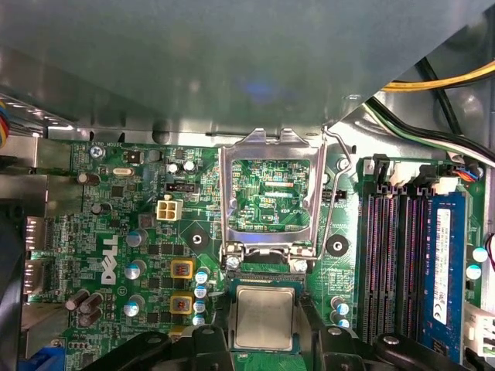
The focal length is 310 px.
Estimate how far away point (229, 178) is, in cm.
14.0
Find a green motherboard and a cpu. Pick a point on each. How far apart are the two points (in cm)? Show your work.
Green motherboard: at (117, 233), depth ≈ 16.3 cm
Cpu: at (265, 318), depth ≈ 15.5 cm
Offset in the image plane ≈ 9.0 cm
Depth offset = 16.3 - 15.5 = 0.8 cm
Straight-line distance = √(offset in the image plane² + depth offset²) = √(9.0² + 0.8²) = 9.0 cm
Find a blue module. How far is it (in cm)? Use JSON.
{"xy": [445, 263], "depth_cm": 14.3}
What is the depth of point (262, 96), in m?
0.102
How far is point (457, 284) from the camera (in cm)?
13.4
